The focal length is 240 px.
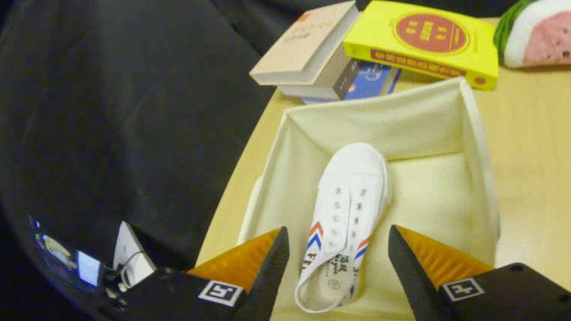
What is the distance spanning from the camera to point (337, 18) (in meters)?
0.42

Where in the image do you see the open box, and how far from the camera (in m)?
[481,151], 0.124 m

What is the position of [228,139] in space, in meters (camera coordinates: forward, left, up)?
(0.905, 0.223, 0.086)

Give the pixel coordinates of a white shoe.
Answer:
(346, 210)

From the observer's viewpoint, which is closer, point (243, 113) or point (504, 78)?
point (504, 78)

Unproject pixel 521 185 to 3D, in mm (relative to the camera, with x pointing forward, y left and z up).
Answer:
(185, -277, -53)

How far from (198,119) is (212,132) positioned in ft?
0.26

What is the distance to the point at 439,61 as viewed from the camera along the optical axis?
0.28 m

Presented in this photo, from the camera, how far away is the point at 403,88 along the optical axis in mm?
361

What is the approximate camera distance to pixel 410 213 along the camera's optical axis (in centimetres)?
26.1

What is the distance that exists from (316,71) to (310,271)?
359mm

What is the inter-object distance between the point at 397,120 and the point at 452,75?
0.19m

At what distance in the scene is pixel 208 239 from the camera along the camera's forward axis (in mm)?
453

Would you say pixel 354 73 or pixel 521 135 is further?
pixel 354 73

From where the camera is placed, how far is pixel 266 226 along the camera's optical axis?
232 millimetres

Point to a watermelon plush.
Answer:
(563, 31)

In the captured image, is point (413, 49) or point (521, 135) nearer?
point (521, 135)

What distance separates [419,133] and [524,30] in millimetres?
286

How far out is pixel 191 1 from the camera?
615mm

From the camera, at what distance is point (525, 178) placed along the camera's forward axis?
184 mm
